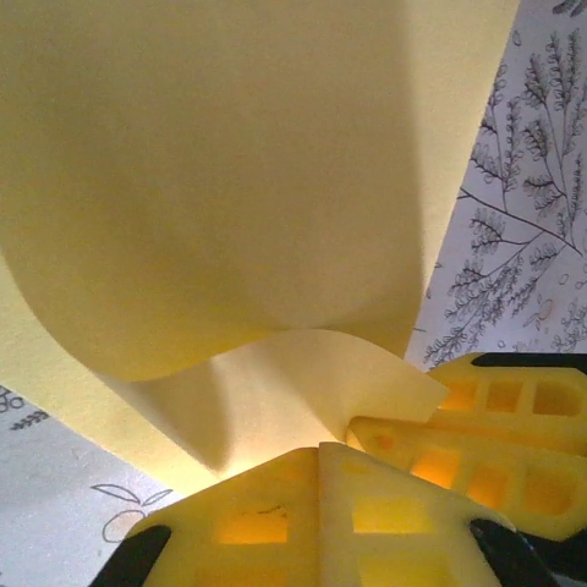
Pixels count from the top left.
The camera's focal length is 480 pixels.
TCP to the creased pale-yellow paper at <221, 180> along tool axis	15 millimetres.
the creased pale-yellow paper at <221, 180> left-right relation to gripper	Left.
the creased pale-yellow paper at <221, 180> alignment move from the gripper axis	Left by 18 millimetres, then up by 53 millimetres.
